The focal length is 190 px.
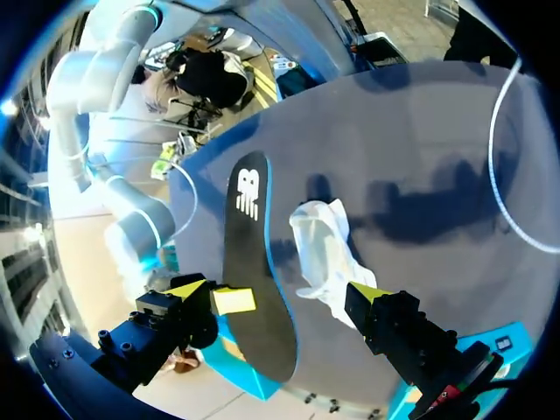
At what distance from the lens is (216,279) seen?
0.671 metres

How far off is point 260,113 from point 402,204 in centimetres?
44.2

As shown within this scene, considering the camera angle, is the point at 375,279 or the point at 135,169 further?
the point at 135,169

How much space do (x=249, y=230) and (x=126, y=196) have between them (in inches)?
14.37

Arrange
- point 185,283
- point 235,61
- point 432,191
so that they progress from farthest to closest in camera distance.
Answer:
point 235,61, point 432,191, point 185,283

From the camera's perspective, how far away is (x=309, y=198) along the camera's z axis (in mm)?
419

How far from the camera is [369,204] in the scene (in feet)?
1.115

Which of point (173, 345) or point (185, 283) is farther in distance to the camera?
point (185, 283)

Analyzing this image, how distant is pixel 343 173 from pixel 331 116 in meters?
0.137

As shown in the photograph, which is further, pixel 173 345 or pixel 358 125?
pixel 358 125

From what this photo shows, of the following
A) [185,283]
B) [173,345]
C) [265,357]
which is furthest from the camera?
[185,283]

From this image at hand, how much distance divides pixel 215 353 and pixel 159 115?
2160 mm

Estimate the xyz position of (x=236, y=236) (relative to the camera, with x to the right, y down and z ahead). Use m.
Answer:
(-0.043, 0.023, 0.188)

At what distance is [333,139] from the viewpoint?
1.222 ft

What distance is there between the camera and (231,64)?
1.184 m

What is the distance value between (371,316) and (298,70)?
1.208m

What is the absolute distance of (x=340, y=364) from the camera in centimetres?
37.9

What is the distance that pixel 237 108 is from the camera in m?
1.604

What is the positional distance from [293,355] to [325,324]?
0.330 metres

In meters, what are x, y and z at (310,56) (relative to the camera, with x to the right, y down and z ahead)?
(0.125, -0.626, 0.528)

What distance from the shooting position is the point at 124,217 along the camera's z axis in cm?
28.0

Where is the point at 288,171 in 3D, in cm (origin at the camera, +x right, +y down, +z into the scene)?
(2.4, -10.4, 44.8)

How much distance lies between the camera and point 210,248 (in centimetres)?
67.5
